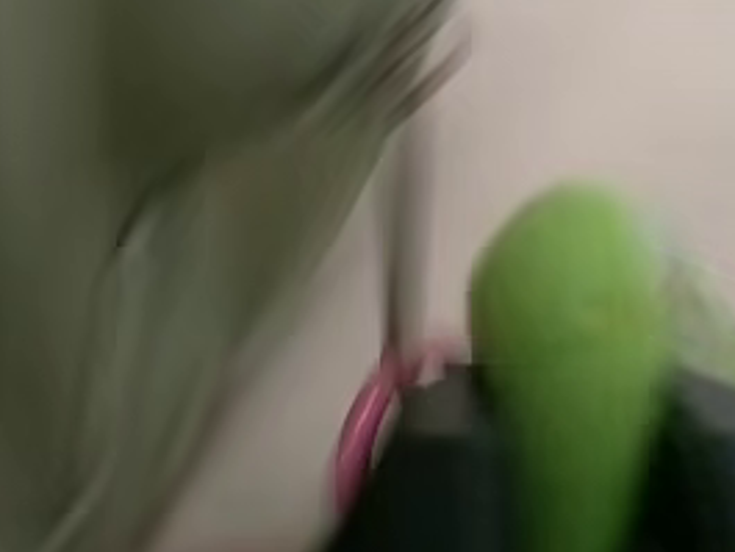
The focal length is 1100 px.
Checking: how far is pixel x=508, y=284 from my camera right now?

Looks like 3.5 inches.

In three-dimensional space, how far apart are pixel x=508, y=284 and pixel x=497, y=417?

Estimated: 0.4 inches.

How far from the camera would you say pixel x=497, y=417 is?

3.4 inches from the camera.

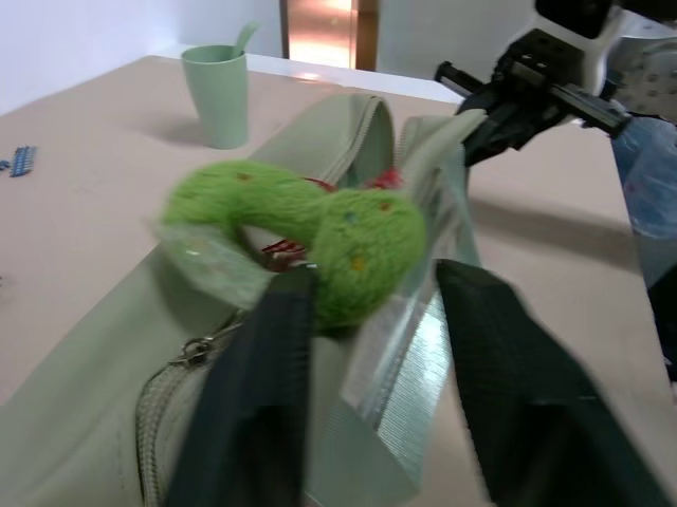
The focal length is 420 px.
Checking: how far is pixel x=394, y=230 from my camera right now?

Looks like 3.9 inches.

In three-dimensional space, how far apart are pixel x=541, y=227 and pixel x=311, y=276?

Estimated: 14.0 inches.

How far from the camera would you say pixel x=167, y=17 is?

31.5 inches from the camera.

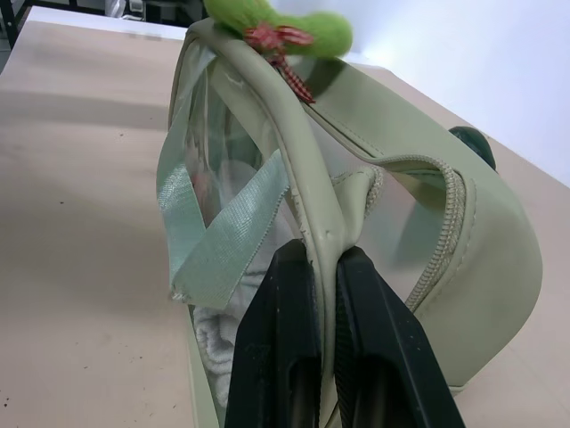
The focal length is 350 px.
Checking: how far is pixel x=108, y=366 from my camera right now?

Looks like 7.3 inches.

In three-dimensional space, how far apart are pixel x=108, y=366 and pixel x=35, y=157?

Estimated: 8.8 inches.

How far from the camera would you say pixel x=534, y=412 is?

9.0 inches from the camera.

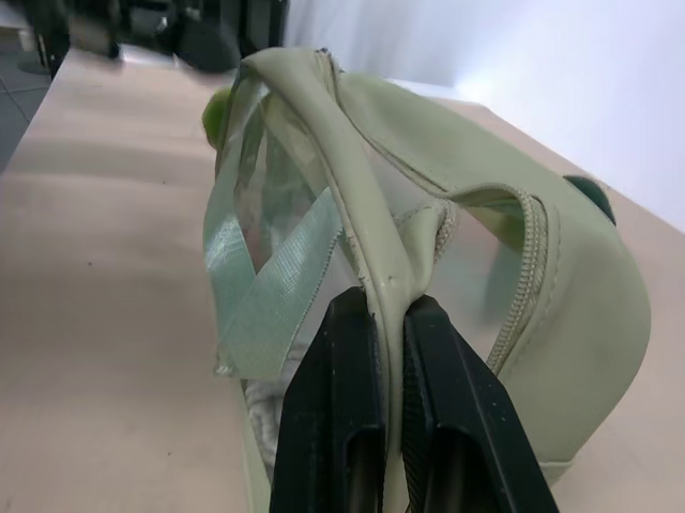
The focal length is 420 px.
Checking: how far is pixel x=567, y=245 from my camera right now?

Looks like 3.7 inches.

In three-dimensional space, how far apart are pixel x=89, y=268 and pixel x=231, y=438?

Estimated: 6.1 inches.

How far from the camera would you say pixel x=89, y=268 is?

10.8 inches from the camera.

